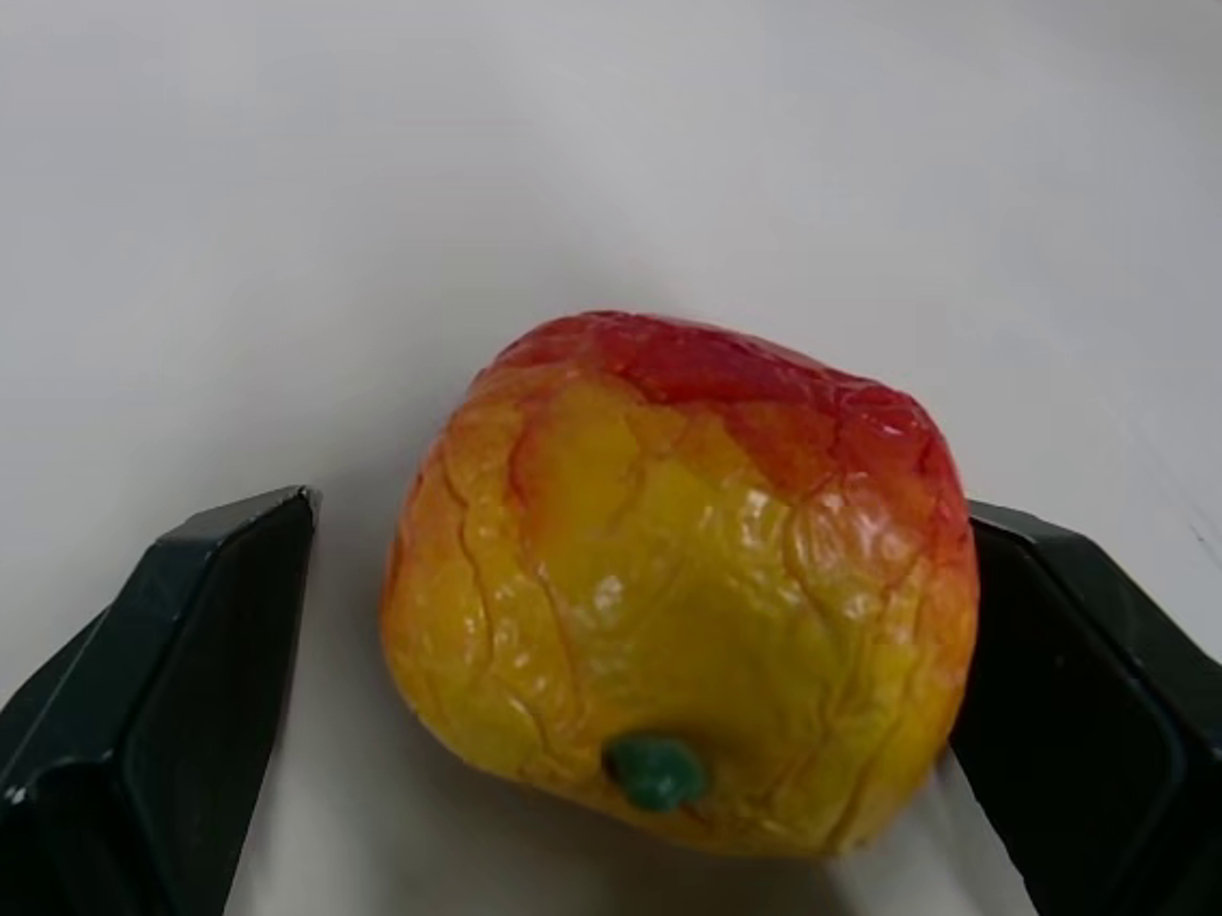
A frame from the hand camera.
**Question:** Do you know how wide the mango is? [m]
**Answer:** 0.049 meters.

